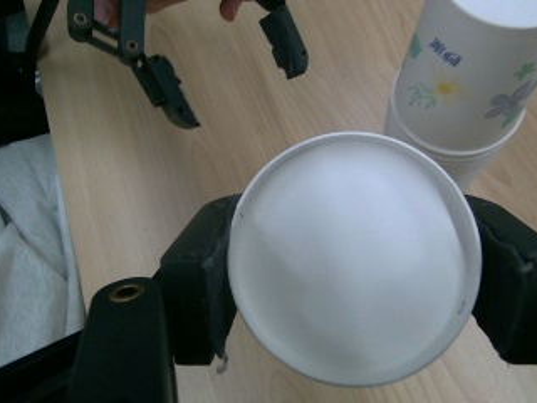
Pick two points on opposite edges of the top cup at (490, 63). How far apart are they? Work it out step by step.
True span ≈ 5.8 cm
Opposite edges: (418, 22), (534, 89)
Span in pixels = √((534 - 418)² + (89 - 22)²) = 134 px
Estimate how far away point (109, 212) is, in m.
0.317
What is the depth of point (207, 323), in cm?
7.1
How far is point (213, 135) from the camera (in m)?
0.329
